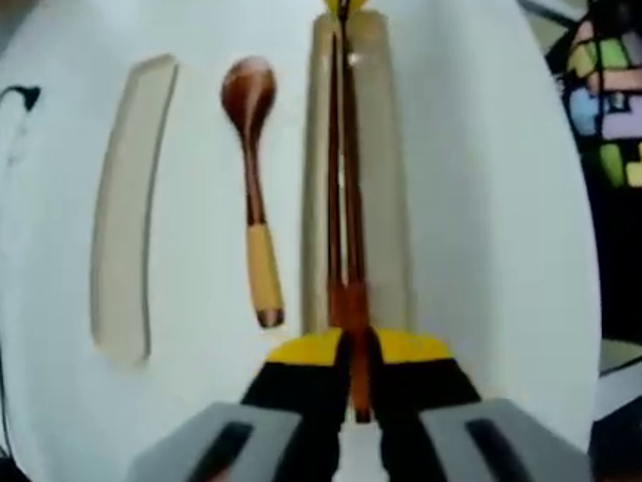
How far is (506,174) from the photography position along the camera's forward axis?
155 millimetres

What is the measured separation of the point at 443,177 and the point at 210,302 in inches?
5.89

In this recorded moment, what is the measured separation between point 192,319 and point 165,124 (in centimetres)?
13.8

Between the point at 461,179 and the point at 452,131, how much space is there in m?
0.031

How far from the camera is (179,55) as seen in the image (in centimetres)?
21.3

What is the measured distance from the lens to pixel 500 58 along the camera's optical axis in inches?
6.66

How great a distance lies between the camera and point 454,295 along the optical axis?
14.9 centimetres

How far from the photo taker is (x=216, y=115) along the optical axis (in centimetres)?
19.2

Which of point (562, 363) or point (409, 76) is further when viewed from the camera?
point (409, 76)

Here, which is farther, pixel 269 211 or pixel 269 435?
pixel 269 211

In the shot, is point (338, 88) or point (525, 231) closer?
point (525, 231)

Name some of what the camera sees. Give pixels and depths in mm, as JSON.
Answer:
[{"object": "wooden spoon", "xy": [250, 182], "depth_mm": 174}, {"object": "dark wooden chopstick", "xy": [354, 213], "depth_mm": 151}, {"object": "round white table", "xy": [488, 182], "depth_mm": 156}]

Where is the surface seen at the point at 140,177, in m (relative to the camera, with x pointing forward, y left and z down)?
(0.193, 0.131, -0.039)

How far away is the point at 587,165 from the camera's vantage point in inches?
7.54

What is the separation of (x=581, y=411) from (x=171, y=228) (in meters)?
0.283

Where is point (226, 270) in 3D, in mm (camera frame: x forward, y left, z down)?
(170, 53, 17)

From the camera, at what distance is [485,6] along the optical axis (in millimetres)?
180

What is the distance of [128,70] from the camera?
0.730 ft
